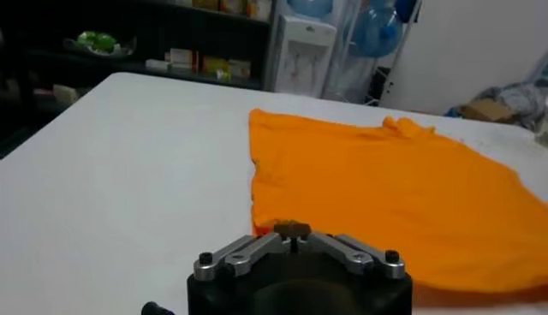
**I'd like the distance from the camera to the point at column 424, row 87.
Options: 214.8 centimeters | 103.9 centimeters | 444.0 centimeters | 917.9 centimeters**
214.8 centimeters

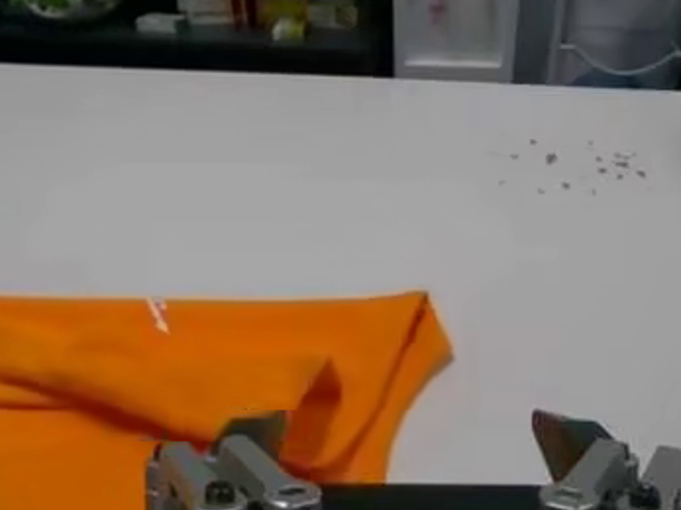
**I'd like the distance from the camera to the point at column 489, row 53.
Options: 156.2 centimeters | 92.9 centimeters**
156.2 centimeters

